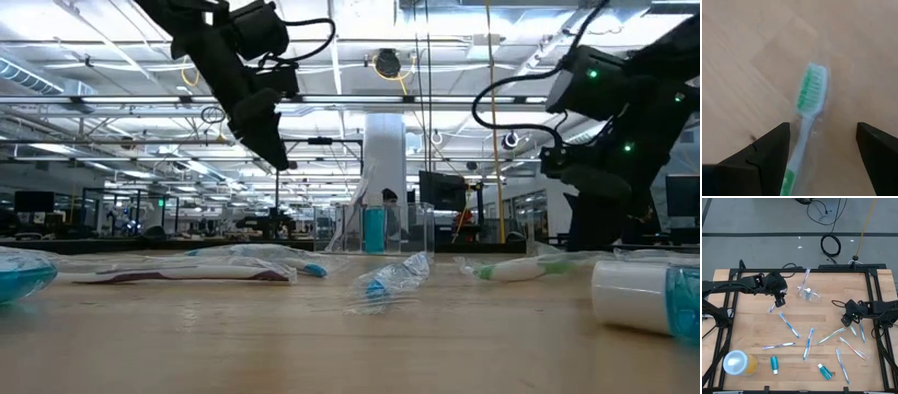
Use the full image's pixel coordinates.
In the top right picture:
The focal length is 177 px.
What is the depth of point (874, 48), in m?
0.115
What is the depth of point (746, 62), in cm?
12.2
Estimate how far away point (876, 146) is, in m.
0.082
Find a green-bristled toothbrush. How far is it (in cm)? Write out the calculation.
Pixel: (808, 98)
Edge pixels: (795, 184), (817, 64)
Size in the image = √((817 - 795)² + (184 - 64)²) = 122 px
Real size ≈ 7.7 cm
Distance from the camera = focal length × real size / size in the image = 177 × 7.7 / 122 = 11.2 cm
